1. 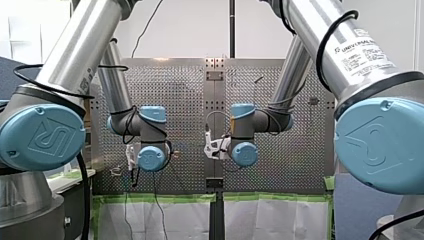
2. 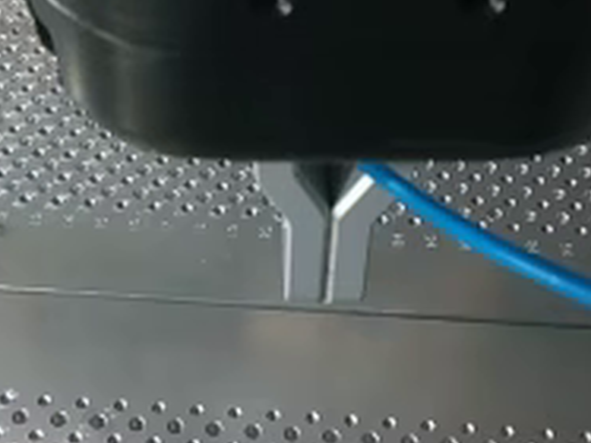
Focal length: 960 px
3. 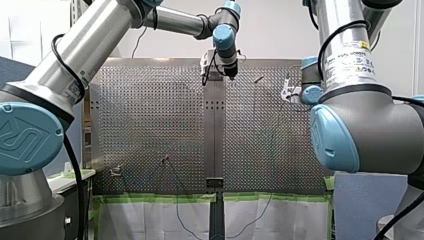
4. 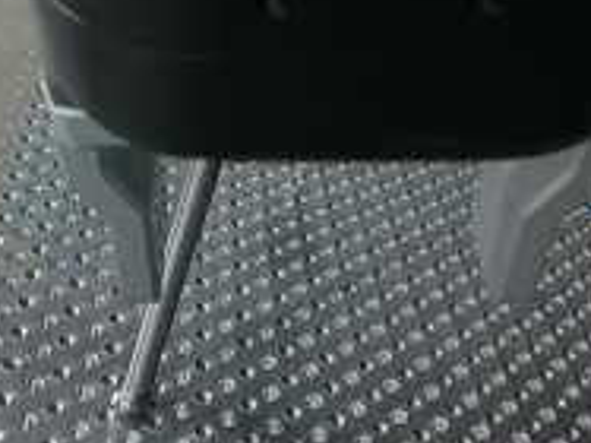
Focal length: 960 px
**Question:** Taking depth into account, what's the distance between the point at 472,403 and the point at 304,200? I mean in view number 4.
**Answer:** approximately 16.5 cm

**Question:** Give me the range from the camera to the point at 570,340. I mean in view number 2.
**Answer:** approximately 53.8 cm

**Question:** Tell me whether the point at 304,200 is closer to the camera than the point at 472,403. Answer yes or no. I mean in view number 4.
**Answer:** no

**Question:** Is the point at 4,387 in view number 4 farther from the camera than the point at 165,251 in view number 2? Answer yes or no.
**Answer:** no

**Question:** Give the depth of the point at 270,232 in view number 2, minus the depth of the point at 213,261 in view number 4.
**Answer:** 9.0 cm

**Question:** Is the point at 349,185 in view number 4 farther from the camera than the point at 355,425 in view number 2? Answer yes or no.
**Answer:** yes

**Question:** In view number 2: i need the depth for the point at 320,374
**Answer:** approximately 51.4 cm

